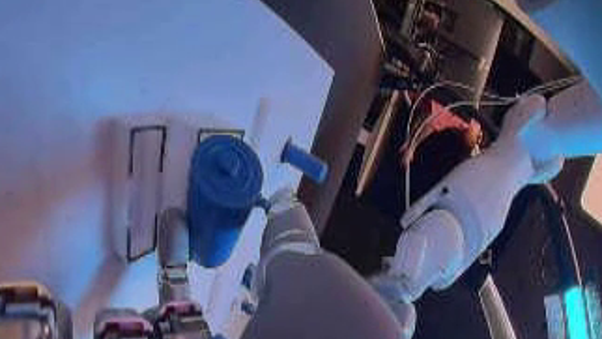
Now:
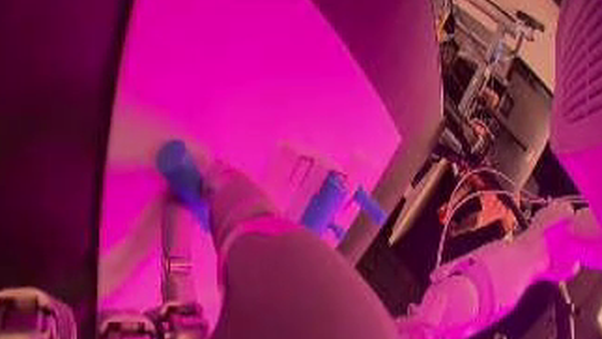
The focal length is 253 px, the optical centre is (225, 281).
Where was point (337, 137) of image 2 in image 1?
[217, 87]
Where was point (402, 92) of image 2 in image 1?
[315, 10]
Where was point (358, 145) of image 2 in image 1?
[262, 90]
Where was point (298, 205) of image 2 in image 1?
[169, 202]
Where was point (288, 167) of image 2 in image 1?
[124, 158]
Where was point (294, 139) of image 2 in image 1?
[125, 114]
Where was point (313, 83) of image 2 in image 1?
[125, 21]
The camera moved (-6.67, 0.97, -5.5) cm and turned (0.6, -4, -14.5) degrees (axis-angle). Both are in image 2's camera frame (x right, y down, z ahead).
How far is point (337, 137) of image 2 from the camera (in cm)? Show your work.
In image 1: (217, 87)
Lens distortion: too large to triangulate
Estimated depth ~ 18.7 cm
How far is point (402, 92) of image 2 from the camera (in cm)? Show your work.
In image 1: (315, 10)
Lens distortion: too large to triangulate
Estimated depth ~ 21.7 cm
